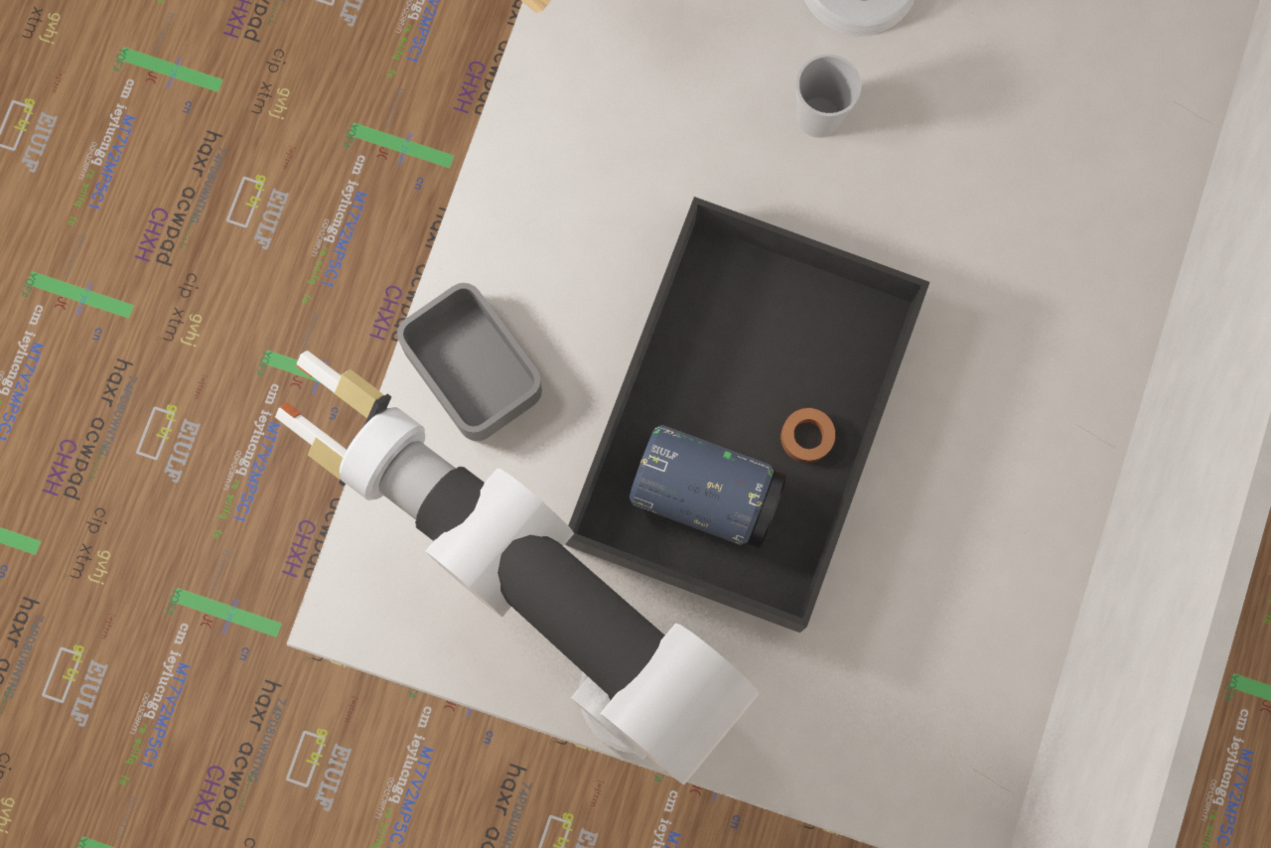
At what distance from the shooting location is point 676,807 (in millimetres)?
2817

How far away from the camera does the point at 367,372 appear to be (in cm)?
292.4

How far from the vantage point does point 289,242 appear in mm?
2958

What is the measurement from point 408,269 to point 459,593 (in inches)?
38.83

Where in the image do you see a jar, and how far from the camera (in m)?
(707, 487), 1.999 m

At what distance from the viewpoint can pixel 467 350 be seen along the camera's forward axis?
6.924 ft

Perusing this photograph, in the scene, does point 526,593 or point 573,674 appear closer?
point 526,593

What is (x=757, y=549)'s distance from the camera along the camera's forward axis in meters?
2.076

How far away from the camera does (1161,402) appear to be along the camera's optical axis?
6.607 ft

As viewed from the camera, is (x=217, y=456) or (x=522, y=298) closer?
(x=522, y=298)

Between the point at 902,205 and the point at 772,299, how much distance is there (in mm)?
177

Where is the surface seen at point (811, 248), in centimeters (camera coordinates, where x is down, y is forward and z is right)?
(-18.2, 207.2, 18.3)

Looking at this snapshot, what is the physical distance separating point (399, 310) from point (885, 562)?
110.1 cm

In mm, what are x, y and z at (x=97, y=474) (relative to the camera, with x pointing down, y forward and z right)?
(73, 2891, -780)

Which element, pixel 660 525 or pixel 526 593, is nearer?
pixel 526 593

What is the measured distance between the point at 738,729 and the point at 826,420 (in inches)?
13.11

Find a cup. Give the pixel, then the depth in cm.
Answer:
(825,93), 215.5 cm

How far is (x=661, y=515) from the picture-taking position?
2.081 meters

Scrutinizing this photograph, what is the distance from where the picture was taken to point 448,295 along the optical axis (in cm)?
207.0
